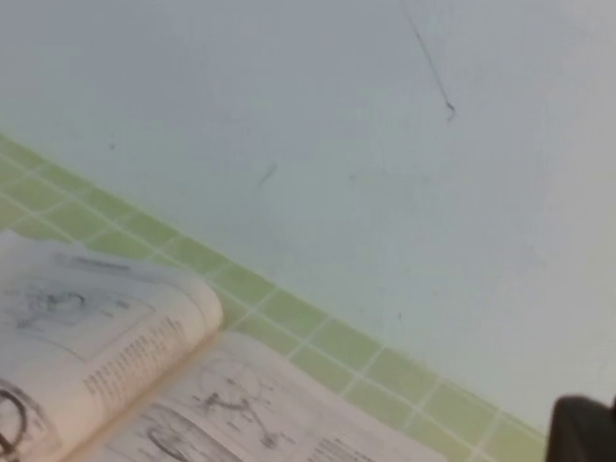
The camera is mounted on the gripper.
Figure out whether the surface at column 435, row 221 or the surface at column 0, row 160 is nearer the camera. Tell me briefly.
Answer:
Closer: the surface at column 435, row 221
I'm wondering how far the surface at column 585, row 225 is from the surface at column 435, row 221. Answer in a sentence.
Answer:
The distance is about 9.4 centimetres.
What's the camera depth reading for the surface at column 408, row 107? Answer in a sentence.
Answer:
I'd estimate 50.8 centimetres.
Along the viewing direction, how far away is the surface at column 136, row 93? Tell me briefly.
Answer:
Around 60.5 centimetres.
The surface at column 11, row 202 vs the surface at column 585, row 225: is the first one nearer the camera? Answer yes or no.
Answer:
No
